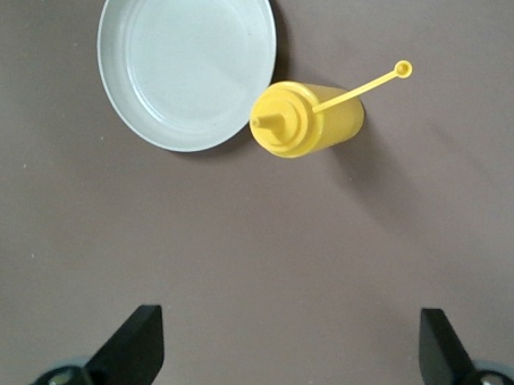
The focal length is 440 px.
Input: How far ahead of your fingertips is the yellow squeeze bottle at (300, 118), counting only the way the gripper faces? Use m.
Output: 0.102 meters
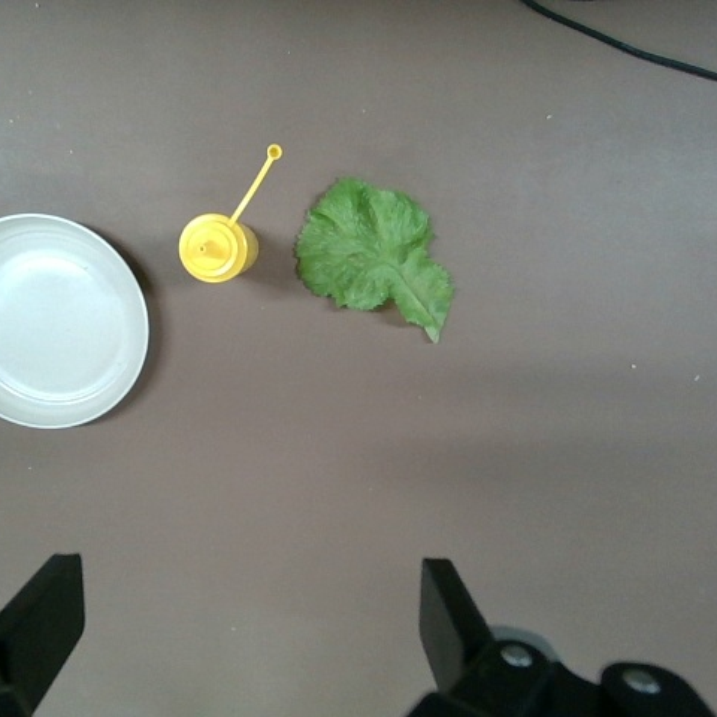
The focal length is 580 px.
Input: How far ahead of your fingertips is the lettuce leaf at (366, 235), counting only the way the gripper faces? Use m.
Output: 0.375 meters
